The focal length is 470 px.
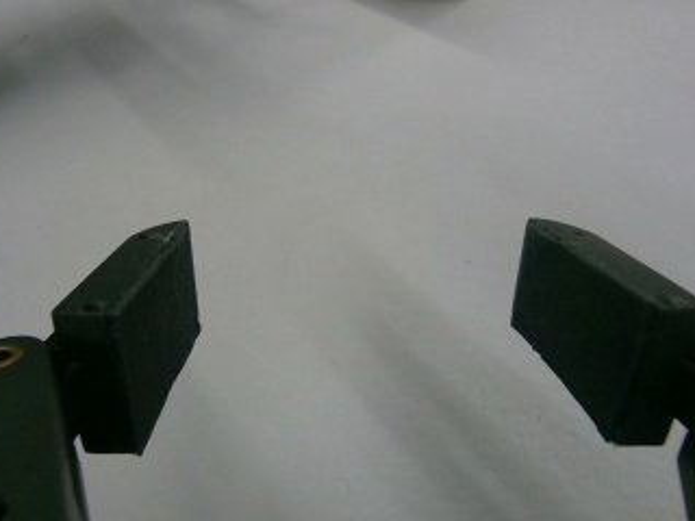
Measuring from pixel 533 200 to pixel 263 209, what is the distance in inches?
4.39

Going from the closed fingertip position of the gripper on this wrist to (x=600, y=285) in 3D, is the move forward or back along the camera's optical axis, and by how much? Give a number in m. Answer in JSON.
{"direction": "back", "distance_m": 0.032}

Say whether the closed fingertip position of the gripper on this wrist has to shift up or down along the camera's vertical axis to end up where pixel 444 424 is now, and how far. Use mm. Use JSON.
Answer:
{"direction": "down", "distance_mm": 44}

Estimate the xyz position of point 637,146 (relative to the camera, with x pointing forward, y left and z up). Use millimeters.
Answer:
(193, -115, 45)

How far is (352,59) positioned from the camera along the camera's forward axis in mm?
258

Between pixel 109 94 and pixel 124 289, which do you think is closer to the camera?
pixel 124 289

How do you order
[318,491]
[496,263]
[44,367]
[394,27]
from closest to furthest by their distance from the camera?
[44,367] < [318,491] < [496,263] < [394,27]

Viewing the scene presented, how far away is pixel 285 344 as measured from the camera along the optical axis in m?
0.172

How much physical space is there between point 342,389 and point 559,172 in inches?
4.77

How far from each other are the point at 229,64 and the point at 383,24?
0.093 metres

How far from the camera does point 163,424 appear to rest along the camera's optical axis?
0.534 feet

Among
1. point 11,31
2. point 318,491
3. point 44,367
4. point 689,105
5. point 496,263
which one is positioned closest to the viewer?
point 44,367

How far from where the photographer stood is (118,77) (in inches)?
11.63

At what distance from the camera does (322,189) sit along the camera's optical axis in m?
0.210

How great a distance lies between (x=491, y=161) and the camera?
0.201m

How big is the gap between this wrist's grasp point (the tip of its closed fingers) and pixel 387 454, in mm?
62

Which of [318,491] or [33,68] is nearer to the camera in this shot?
[318,491]

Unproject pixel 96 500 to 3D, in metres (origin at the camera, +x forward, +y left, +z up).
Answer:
(0.152, 0.084, -0.080)

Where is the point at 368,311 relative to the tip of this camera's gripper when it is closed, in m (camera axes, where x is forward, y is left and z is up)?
(0.060, -0.004, -0.012)

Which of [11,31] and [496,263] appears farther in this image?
[11,31]

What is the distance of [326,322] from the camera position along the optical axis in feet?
0.569

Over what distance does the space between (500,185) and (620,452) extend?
0.340ft

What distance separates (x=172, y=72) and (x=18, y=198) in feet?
0.379

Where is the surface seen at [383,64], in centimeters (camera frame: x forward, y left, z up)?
(25.1, -1.9, 10.4)

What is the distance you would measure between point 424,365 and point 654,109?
148 mm

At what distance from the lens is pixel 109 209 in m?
0.229

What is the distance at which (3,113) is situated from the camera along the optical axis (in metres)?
0.299
